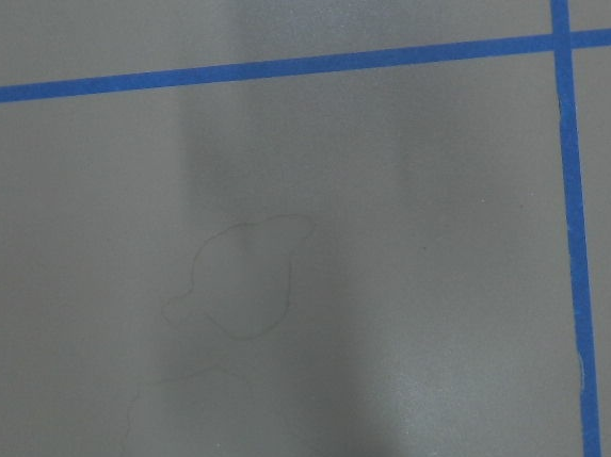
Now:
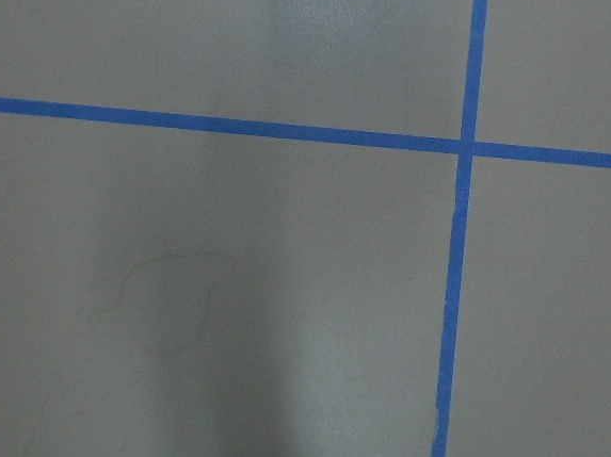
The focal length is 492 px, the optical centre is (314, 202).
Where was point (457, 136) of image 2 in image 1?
[549, 30]
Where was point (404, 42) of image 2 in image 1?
out of view
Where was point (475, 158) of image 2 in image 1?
[574, 51]
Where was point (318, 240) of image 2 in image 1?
[403, 179]
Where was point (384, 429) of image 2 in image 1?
[519, 387]
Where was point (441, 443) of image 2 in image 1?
[591, 394]
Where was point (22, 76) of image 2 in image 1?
[47, 56]
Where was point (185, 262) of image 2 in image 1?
[256, 230]
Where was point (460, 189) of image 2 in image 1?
[562, 91]
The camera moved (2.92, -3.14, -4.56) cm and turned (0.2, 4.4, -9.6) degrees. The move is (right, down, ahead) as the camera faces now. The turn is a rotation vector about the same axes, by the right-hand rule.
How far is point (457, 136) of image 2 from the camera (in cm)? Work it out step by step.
Match in image 1: (549, 30)
Lens distortion: small
With the camera's turn undone = (549, 30) rotated by (-0.2, -4.4, 9.6) degrees = (528, 75)
Parallax in x = 528 - 457 = 71 px
Pixels from centre = 528 - 314 = 214 px
Depth = (focal length * move right - pixels from centre * move ahead) / parallax = (492 * 2.92 - 214 * (-4.56)) / 71 = (1436.64 - (-975.84)) / 71 = 2412.48 / 71 = 34.0 cm
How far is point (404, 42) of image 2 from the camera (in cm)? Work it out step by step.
Match in image 1: out of view, so can't triangulate
Depth ≈ 34.1 cm
